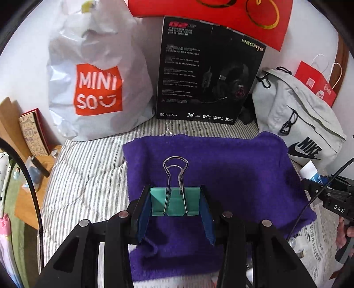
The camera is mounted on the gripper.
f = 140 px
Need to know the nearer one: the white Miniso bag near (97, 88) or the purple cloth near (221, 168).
The white Miniso bag.

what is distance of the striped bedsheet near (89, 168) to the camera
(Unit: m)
0.217 m.

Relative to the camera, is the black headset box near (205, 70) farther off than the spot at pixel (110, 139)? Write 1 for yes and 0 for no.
0

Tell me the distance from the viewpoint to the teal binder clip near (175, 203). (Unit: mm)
108 mm.

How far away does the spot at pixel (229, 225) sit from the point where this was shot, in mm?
64 mm.

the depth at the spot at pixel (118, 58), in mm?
126 mm.

